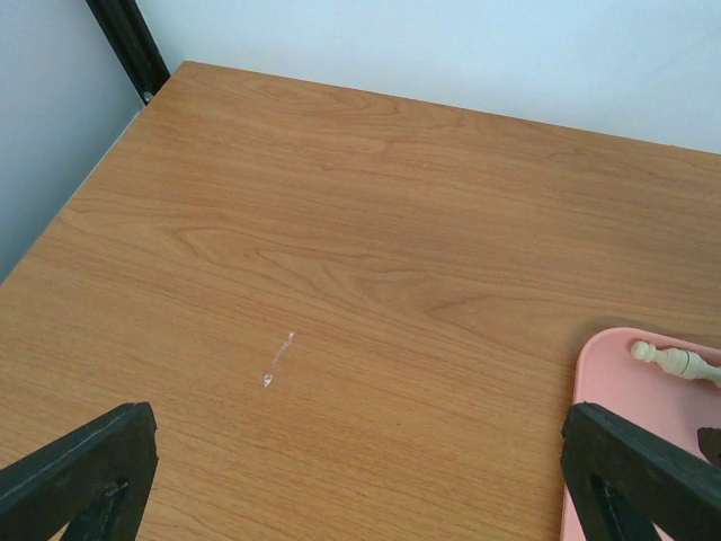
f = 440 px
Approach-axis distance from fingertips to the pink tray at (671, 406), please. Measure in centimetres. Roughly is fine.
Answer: Around 13 cm forward.
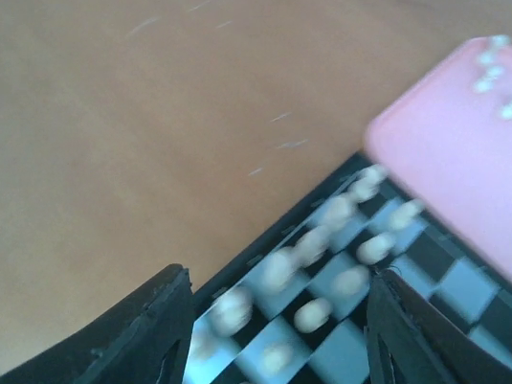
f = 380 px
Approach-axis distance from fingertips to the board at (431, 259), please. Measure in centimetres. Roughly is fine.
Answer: Around 14 cm forward.
